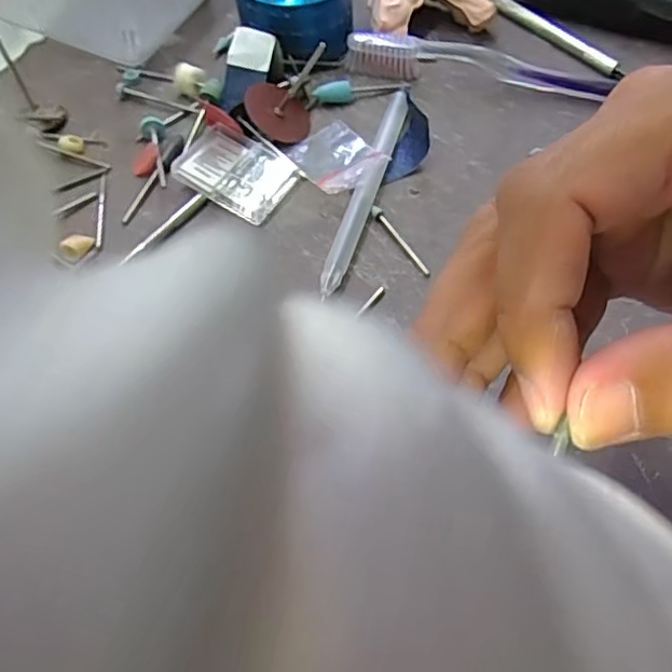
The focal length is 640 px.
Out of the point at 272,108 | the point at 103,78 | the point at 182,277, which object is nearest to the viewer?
the point at 182,277

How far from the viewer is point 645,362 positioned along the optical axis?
10.9 centimetres

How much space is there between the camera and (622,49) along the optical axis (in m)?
0.34

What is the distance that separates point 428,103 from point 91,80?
0.555ft

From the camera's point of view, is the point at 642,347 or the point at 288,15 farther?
the point at 288,15

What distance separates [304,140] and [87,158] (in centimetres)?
9.7

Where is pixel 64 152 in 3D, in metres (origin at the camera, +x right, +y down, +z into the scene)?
(-0.120, -0.082, 0.301)

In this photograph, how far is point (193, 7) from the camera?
1.197 ft

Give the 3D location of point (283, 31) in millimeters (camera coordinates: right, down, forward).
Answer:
(-25, -148, 315)

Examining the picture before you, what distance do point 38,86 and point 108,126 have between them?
0.162ft

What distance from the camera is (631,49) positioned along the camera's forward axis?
13.38 inches

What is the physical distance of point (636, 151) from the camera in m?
0.11

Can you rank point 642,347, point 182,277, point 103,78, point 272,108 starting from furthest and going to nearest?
point 103,78 > point 272,108 > point 182,277 > point 642,347

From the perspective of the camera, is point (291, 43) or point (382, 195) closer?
point (382, 195)

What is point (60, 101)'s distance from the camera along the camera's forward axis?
32.3cm

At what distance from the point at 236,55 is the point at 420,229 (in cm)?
12.5

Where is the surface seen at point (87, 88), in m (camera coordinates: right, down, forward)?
(-0.121, -0.122, 0.330)

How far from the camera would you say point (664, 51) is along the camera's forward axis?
34.0 cm

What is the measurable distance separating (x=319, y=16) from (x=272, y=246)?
0.13m

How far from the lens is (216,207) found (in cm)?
28.2

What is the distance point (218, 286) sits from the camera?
0.26 m

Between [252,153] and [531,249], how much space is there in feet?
0.66

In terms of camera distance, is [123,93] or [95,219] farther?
[123,93]
